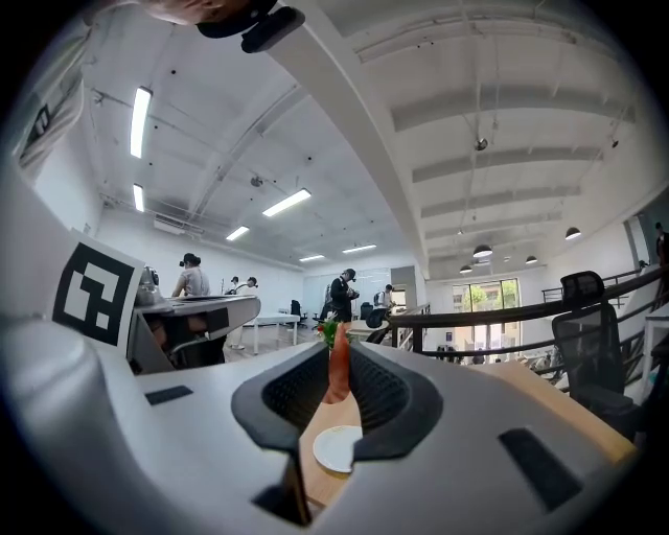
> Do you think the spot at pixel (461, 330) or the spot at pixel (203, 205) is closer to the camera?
spot at pixel (203, 205)
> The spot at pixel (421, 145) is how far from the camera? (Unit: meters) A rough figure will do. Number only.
2.4
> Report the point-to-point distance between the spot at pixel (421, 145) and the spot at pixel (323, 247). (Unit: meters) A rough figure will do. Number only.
5.6
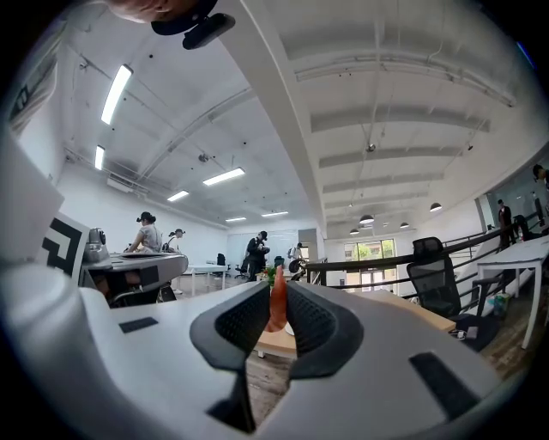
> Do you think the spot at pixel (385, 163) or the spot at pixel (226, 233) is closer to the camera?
spot at pixel (385, 163)
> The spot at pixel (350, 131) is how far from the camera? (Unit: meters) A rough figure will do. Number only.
2.7
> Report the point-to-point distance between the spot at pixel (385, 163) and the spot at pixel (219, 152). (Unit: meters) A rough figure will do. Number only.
5.3
